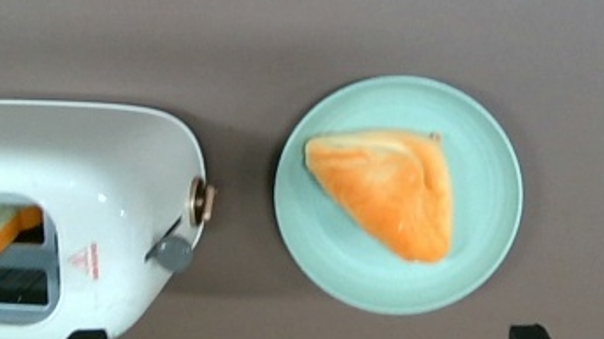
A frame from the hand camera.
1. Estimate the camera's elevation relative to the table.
about 54.7 cm
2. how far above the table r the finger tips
about 40.4 cm
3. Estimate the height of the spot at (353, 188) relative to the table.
about 4.4 cm
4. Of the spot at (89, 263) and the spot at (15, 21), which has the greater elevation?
the spot at (89, 263)
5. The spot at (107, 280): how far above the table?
about 16.2 cm
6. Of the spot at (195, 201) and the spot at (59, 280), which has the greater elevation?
the spot at (59, 280)
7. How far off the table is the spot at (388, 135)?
about 1.8 cm
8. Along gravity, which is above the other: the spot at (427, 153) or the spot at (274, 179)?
the spot at (427, 153)
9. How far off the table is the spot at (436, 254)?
about 2.8 cm
